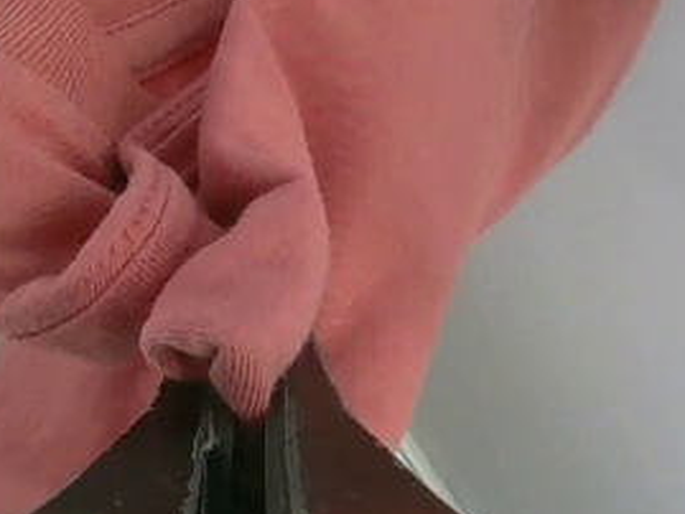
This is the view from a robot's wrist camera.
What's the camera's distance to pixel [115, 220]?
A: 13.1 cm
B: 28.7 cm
A: 13.1 cm
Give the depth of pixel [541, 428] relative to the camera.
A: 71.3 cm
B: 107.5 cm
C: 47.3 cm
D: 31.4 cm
C: 47.3 cm
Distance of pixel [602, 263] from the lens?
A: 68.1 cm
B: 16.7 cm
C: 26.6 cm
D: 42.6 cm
D: 42.6 cm
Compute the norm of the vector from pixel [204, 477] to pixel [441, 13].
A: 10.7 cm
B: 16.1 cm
A: 10.7 cm
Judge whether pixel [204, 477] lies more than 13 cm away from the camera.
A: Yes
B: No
B: No
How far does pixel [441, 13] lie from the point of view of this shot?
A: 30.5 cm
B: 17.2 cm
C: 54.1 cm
B: 17.2 cm
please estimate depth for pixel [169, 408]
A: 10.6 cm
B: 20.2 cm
A: 10.6 cm
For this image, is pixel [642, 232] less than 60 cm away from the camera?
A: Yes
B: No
A: Yes
